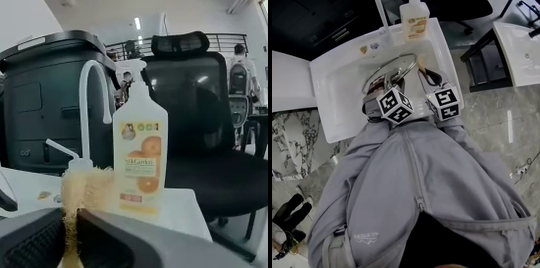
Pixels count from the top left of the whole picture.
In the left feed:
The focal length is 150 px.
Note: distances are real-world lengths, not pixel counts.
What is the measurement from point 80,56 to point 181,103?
2.005ft

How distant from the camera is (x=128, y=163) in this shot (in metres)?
0.280

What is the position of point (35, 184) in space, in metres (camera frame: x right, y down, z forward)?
(-0.298, 0.169, 0.382)

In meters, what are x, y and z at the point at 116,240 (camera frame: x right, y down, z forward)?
(-0.005, 0.051, 0.065)

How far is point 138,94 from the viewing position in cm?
27.9

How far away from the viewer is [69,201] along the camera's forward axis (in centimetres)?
9.5

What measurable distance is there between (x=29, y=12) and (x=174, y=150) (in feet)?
9.368

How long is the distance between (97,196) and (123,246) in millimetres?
61

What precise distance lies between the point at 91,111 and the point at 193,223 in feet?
1.574

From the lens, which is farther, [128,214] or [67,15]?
[67,15]

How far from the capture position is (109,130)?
61.2 cm

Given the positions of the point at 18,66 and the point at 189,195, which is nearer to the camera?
the point at 189,195

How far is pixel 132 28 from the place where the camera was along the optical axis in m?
5.612

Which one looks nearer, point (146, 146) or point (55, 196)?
point (146, 146)

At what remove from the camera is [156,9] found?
200.06 inches

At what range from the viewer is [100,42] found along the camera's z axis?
1.935ft

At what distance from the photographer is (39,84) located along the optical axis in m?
0.506
